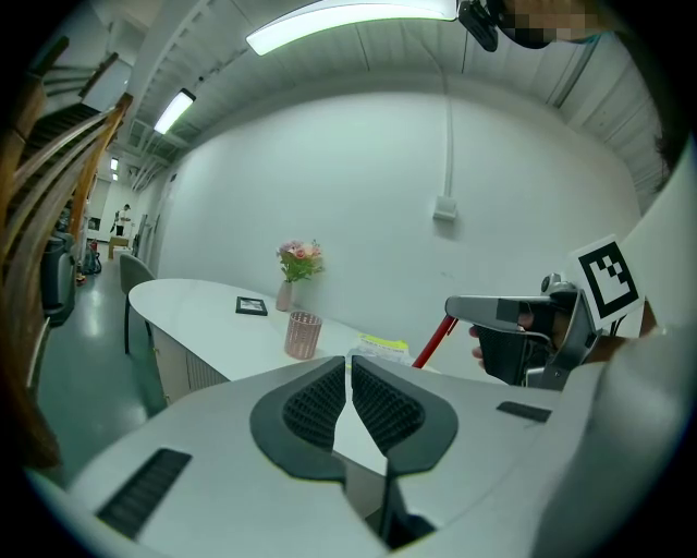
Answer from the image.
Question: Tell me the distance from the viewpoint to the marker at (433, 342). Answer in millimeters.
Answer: The marker at (433, 342) has a depth from the camera of 171 mm.

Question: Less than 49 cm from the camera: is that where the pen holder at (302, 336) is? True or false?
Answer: True

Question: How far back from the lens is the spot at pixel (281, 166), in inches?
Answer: Looking through the camera, the spot at pixel (281, 166) is about 35.8 in away.

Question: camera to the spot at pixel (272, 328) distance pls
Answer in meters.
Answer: The distance between the lens and the spot at pixel (272, 328) is 0.503 m.

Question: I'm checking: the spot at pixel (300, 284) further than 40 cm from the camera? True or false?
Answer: True

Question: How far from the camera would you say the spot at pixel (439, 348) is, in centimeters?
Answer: The spot at pixel (439, 348) lies at roughly 60.9 cm from the camera.

